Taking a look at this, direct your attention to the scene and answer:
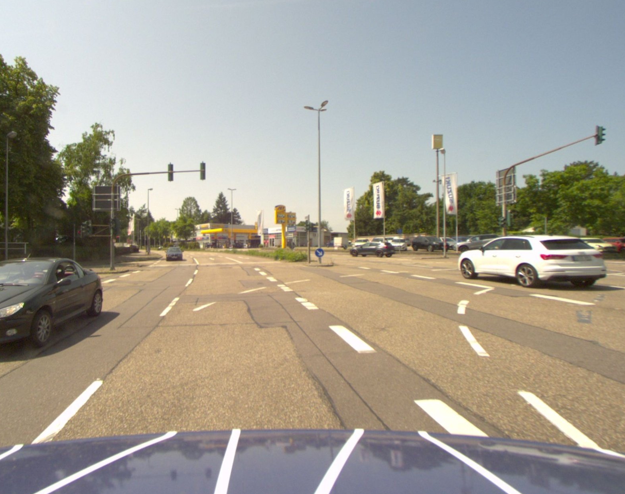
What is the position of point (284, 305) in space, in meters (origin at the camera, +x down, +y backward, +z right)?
(1.52, -9.42, -0.83)

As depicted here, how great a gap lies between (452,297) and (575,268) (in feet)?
9.89

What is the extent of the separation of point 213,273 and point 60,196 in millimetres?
21748

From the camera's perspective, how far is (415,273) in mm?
18128

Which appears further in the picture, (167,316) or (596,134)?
(596,134)

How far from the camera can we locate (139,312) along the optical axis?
27.8 feet

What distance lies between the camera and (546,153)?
24.4 meters

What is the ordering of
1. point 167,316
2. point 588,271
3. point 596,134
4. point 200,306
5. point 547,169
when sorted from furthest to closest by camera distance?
point 547,169 → point 596,134 → point 588,271 → point 200,306 → point 167,316

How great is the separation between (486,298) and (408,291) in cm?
207

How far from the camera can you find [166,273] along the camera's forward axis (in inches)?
790

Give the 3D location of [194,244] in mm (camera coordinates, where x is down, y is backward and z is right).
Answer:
(-508, -75954, -26542)

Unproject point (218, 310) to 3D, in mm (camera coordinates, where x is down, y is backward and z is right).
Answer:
(1600, -8814, -2433)

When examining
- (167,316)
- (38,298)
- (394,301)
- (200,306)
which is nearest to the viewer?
(38,298)

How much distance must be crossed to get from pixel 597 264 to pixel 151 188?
52154 millimetres

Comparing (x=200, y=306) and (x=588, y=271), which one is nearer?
(x=200, y=306)

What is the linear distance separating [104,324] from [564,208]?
3746 centimetres

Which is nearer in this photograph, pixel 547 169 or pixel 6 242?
pixel 6 242

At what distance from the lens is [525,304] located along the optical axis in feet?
33.3

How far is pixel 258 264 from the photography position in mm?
27130

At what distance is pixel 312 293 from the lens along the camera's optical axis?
11782mm

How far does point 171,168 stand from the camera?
22.6 metres

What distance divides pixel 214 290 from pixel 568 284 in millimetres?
10146

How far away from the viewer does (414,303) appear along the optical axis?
10.0 meters
